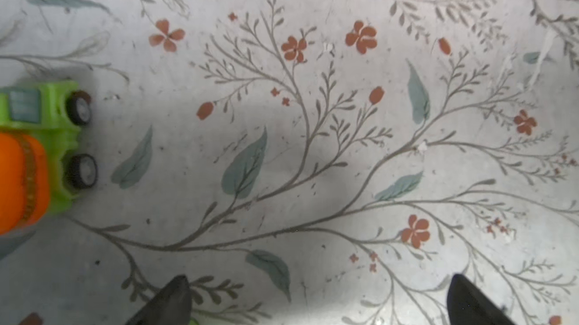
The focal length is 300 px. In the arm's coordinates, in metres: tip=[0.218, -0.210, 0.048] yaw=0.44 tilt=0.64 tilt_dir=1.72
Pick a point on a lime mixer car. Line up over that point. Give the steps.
Lime mixer car: pixel (9, 172)
Where the gripper would land: (296, 257)
Gap right in the picture ≈ -0.092 m
Gap up in the picture ≈ 0.037 m
Picture right, in the arm's axes = (cos(yaw), sin(yaw)) = (cos(0.44), sin(0.44)) = (0.905, 0.426)
Picture up, in the arm's axes = (-sin(yaw), cos(yaw)) = (-0.426, 0.905)
Move = gap right × picture right + gap up × picture up = -0.092 × (0.905, 0.426) + 0.037 × (-0.426, 0.905) = (-0.099, -0.006) m
Target = tip + move = (0.218, -0.210) + (-0.099, -0.006) = (0.119, -0.216) m
Length of the move = √((-0.099)² + (-0.006)²) = 0.099 m
Lined up already (within 0.02 m)? 0.099 ≥ 0.02, so no
